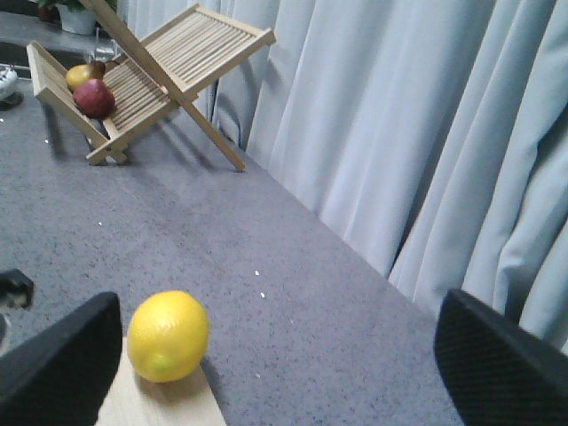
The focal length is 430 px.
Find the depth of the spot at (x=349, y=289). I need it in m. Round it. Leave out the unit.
0.58

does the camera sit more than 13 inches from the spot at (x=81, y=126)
yes

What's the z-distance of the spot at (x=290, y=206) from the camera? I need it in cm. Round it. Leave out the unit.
78

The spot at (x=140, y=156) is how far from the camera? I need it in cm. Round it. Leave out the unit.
83

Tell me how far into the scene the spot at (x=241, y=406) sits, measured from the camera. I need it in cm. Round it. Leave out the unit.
38

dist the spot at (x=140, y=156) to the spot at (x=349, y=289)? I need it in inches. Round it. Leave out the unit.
19

